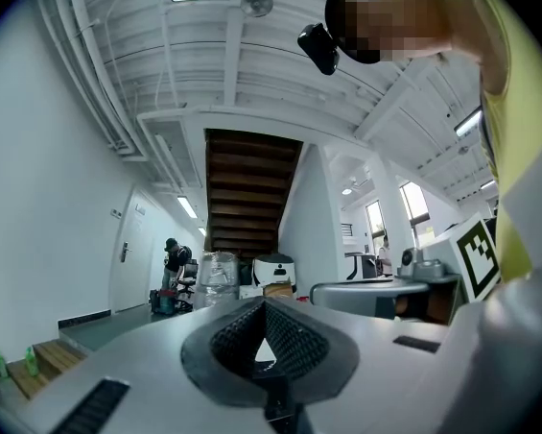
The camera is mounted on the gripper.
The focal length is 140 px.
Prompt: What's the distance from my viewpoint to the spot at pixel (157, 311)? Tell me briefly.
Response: It's roughly 1.84 m from the lens.

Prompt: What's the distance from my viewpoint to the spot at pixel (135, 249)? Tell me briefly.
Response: It's roughly 1.99 m from the lens.

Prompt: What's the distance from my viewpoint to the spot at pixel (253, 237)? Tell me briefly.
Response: It's roughly 2.83 m from the lens.

